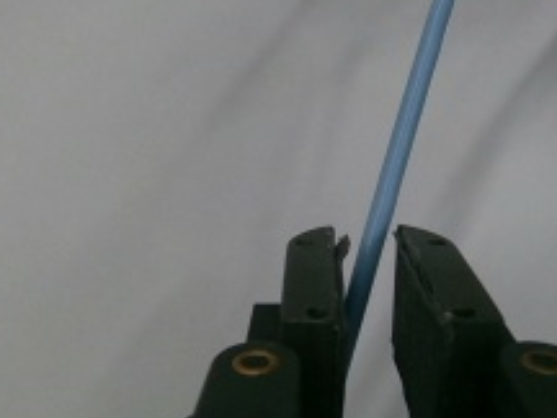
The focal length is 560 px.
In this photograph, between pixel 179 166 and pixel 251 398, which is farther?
pixel 179 166

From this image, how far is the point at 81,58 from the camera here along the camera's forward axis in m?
0.194

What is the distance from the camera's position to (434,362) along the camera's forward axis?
2.82 inches

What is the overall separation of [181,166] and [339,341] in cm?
11.0

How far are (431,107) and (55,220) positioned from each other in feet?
0.382

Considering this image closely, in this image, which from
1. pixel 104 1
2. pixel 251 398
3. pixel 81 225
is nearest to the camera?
pixel 251 398

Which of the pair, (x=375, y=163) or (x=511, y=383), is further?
(x=375, y=163)

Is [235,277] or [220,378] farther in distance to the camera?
[235,277]

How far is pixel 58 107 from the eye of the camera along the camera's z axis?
0.187 meters

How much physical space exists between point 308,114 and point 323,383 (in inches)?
4.37

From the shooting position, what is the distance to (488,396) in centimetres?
6.9

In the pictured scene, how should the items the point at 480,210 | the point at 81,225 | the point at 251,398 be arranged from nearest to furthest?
1. the point at 251,398
2. the point at 480,210
3. the point at 81,225

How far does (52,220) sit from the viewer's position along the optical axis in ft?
0.561

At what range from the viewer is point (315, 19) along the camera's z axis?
0.597ft

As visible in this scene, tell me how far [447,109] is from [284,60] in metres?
0.053

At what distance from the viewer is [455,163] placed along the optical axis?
0.505 feet

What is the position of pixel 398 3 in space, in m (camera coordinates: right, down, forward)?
(0.038, -0.065, 0.178)

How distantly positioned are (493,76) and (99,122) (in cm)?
12.2

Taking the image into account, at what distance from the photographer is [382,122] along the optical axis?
163 millimetres

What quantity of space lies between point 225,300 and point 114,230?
4.1 cm

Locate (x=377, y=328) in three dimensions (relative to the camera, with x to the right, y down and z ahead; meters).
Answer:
(0.026, 0.031, 0.140)

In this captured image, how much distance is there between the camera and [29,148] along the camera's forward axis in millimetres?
183

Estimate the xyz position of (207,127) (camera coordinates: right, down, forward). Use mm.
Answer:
(-21, -25, 174)
